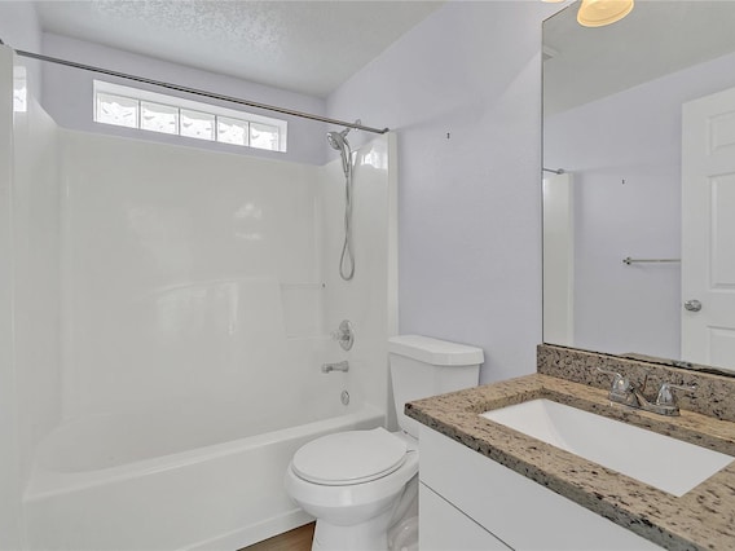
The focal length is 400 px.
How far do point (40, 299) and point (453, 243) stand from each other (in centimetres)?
194

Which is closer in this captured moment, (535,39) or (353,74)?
(535,39)

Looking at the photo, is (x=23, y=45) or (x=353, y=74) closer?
(x=23, y=45)

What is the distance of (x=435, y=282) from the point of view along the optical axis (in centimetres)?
189

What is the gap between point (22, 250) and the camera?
1630 millimetres

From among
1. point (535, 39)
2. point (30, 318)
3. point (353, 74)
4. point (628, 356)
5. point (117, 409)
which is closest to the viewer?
point (628, 356)

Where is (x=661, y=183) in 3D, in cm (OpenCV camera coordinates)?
(82, -26, 107)

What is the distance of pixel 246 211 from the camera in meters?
2.63

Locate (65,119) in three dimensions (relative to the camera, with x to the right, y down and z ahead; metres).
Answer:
(-1.72, -0.89, 2.32)

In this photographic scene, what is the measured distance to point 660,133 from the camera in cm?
107

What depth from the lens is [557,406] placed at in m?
1.10

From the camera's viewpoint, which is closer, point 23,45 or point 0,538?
point 0,538

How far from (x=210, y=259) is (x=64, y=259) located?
2.34 ft

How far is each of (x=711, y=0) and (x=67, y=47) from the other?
295 centimetres

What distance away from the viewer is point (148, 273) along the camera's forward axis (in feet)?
7.59

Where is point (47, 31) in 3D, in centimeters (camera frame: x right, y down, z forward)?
(-176, -134, 224)

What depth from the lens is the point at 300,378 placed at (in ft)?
8.56

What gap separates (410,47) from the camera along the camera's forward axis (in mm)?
2044

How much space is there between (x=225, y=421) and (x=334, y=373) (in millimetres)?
696

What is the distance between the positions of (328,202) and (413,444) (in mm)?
1733

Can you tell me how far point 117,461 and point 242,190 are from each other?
1.66 metres

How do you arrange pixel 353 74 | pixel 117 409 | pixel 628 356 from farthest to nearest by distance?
pixel 353 74
pixel 117 409
pixel 628 356

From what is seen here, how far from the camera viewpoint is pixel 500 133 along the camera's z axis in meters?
1.55
